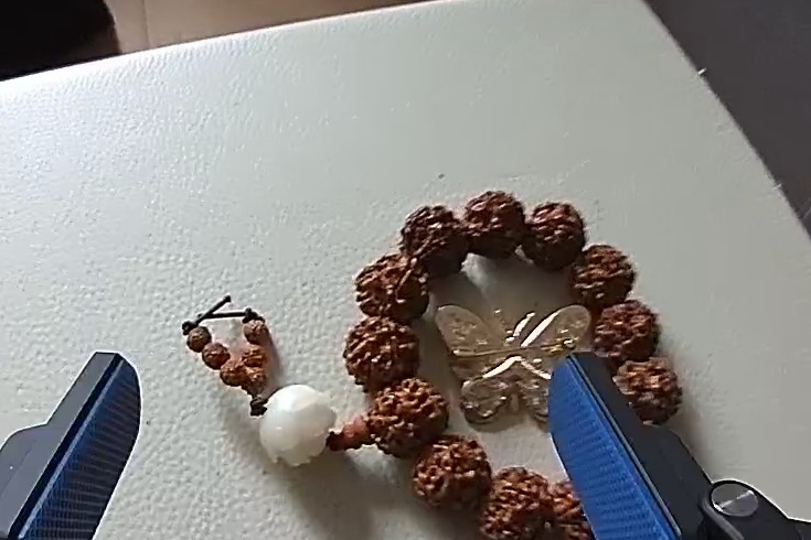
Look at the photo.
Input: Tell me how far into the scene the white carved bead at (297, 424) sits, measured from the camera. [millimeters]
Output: It's roughly 145 millimeters from the lens.
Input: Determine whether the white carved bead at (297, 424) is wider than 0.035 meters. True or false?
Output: false
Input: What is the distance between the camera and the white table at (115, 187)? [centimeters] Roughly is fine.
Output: 20 centimeters from the camera.
